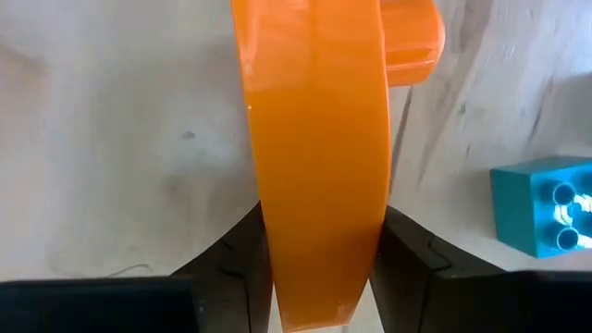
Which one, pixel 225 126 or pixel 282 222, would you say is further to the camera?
pixel 225 126

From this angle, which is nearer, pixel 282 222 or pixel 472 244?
pixel 282 222

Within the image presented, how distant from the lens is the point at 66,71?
0.107 meters

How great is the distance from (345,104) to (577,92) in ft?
0.385

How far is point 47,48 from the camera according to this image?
4.17 inches

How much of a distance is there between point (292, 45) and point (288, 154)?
0.086ft

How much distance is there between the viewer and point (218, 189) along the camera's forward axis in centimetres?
11.5

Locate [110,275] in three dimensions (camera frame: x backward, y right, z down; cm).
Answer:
(-11.4, -7.1, 4.2)

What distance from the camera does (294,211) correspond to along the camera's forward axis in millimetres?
82

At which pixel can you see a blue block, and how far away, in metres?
[541,217], 0.106 metres

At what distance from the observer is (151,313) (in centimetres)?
3.4

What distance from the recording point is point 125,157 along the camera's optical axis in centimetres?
11.1

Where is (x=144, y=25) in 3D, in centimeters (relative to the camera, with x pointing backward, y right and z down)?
(-10.8, -5.4, -5.1)

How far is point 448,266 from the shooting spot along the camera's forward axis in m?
0.060

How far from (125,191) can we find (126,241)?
19mm

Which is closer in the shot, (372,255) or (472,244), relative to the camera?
(372,255)

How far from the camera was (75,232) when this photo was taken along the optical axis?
112 mm

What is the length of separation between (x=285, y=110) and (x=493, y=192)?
4.00 inches
